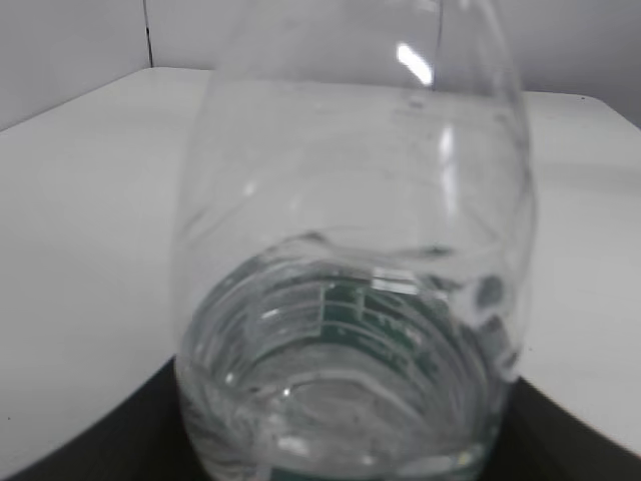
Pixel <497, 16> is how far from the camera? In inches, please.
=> Maybe 22.2 inches.
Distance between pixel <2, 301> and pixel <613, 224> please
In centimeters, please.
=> Best guess: 34.9 centimeters.
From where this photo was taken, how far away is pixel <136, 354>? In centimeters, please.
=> 20.2 centimeters.
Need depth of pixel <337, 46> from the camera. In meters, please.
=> Roughly 0.480 meters.
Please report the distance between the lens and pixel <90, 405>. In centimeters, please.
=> Depth: 18.0 centimeters.
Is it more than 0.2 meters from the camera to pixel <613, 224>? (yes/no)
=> yes
